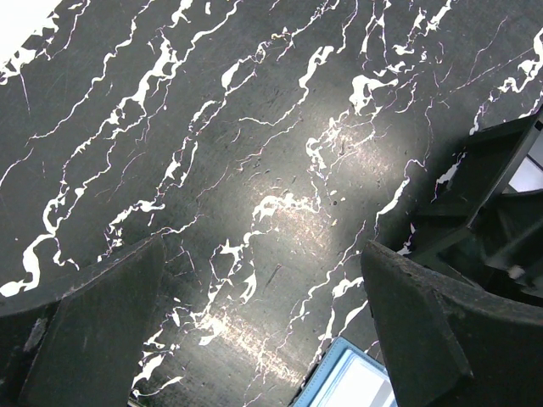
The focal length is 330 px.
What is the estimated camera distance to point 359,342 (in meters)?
0.320

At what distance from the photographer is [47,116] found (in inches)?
10.98

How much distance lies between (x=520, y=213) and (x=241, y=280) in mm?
227

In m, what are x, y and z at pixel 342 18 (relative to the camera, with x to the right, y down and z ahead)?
(0.076, -0.185, 0.325)

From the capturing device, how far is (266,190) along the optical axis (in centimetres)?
30.8

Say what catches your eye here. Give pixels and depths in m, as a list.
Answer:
- table (255, 127): 0.308 m

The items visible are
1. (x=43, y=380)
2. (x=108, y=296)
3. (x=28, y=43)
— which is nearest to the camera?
(x=43, y=380)

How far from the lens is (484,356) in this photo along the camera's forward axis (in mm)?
66

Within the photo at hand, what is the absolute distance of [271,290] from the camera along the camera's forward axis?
307 mm

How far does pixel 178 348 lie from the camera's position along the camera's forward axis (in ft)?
0.958

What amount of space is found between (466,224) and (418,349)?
0.203m

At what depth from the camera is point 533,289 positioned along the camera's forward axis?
0.223 metres

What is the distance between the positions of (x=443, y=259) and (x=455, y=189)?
0.231 ft

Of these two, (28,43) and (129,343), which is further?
(28,43)

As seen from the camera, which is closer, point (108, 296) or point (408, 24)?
point (108, 296)

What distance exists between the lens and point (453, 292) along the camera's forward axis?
86 millimetres

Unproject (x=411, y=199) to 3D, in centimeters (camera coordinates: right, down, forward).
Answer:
(14.7, -0.6, 33.3)

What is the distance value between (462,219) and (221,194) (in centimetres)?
20.6
